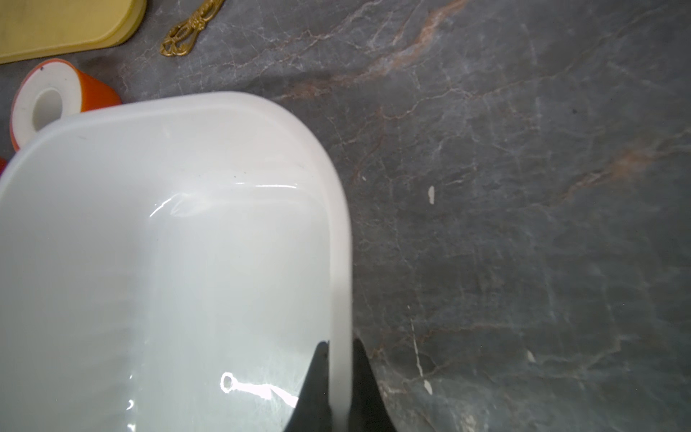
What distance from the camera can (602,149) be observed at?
112 mm

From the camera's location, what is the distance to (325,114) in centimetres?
14.6

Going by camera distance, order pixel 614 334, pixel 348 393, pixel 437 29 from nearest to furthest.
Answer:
pixel 348 393 → pixel 614 334 → pixel 437 29

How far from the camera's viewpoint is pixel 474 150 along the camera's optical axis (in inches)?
4.92

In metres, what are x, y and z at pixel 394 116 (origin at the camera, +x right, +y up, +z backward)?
(0.031, 0.052, -0.136)

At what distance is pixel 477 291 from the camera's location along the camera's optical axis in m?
0.12

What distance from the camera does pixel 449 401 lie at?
0.12 metres

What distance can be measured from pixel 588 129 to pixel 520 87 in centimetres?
3.5

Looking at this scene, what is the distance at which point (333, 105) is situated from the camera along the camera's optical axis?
0.477 feet

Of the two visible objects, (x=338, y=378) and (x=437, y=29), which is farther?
(x=437, y=29)

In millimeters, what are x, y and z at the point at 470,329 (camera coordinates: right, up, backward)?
(65, -52, -118)

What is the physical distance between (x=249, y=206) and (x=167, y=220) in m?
0.06

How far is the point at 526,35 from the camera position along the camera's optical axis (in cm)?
12.4

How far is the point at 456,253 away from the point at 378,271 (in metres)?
0.04

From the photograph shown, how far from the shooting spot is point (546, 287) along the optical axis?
0.370 ft

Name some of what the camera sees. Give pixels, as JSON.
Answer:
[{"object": "storage box", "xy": [224, 101]}]

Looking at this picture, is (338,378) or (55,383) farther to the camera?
(55,383)

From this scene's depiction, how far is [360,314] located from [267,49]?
0.17m
